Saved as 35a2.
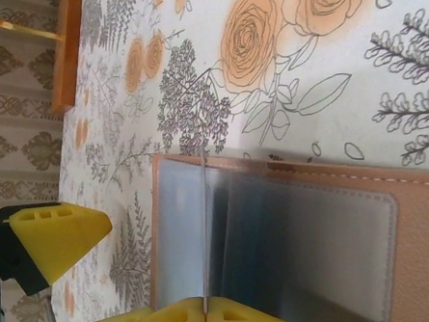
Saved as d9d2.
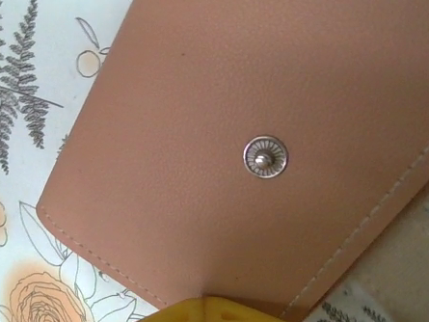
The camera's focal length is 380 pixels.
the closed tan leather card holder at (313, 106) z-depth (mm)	73
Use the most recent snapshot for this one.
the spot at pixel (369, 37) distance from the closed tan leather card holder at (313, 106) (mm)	15
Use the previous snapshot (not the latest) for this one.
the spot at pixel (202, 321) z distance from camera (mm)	75
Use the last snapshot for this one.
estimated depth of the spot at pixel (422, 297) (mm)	81
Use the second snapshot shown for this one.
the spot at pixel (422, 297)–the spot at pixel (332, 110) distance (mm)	46
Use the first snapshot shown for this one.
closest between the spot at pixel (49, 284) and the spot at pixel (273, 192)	spot at pixel (273, 192)
